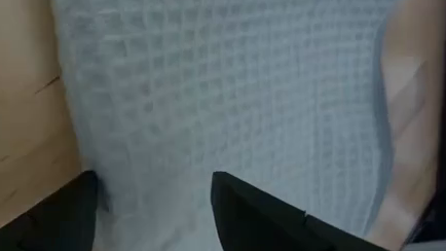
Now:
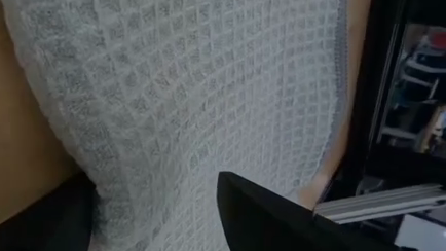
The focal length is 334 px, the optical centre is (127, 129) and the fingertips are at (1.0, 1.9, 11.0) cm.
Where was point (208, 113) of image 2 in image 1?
[232, 153]
